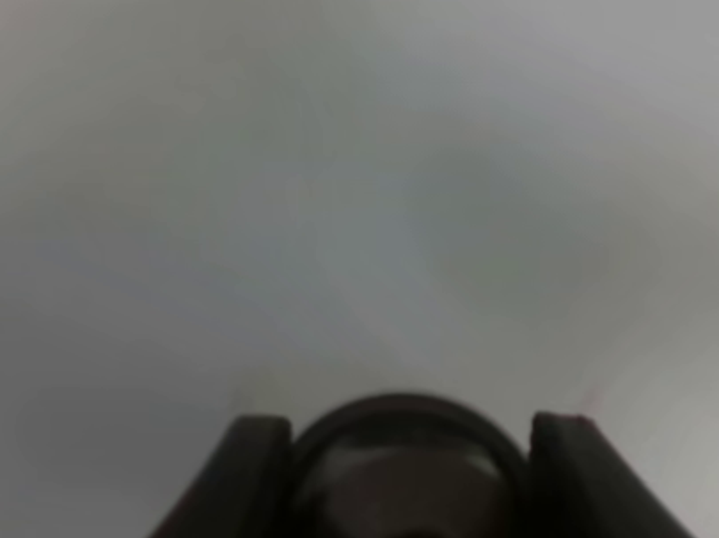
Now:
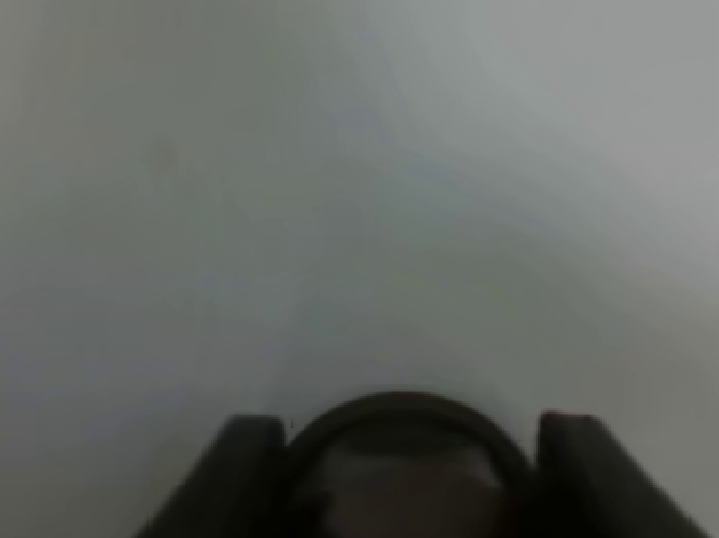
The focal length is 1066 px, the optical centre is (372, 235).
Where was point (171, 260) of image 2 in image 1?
[252, 238]
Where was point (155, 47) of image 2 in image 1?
[251, 64]
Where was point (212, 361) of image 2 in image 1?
[280, 323]
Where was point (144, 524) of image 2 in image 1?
on the gripper
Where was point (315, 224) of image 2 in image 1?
[371, 218]
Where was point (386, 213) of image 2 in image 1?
[429, 214]
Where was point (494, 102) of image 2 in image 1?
[525, 129]
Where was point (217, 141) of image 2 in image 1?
[296, 144]
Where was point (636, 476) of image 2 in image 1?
on the gripper
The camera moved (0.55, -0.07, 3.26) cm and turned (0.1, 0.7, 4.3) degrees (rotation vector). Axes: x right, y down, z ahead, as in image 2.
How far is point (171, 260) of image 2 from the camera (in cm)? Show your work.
In image 1: (252, 238)
Lens distortion: small
Corrected for the turn = (252, 238) rotated by (-0.1, -0.7, -4.3) degrees = (239, 249)
Disparity in x = 239 − 171 = 68 px
Pixels from centre = 239 − 372 = -133 px
Depth = (focal length × move right − pixels from centre × move ahead) ÷ disparity = (1066 × 0.55 − (-133) × 3.26) ÷ 68 = (586.3 − (-433.58)) ÷ 68 = 1019.88 ÷ 68 = 15.0 cm
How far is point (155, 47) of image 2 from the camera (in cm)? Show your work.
In image 1: (251, 64)
Lens distortion: small
Corrected for the turn = (251, 64) rotated by (-0.1, -0.7, -4.3) degrees = (225, 76)
Disparity in x = 225 − 155 = 70 px
Pixels from centre = 225 − 372 = -147 px
Depth = (focal length × move right − pixels from centre × move ahead) ÷ disparity = (1066 × 0.55 − (-147) × 3.26) ÷ 70 = (586.3 − (-479.22)) ÷ 70 = 1065.52 ÷ 70 = 15.2 cm
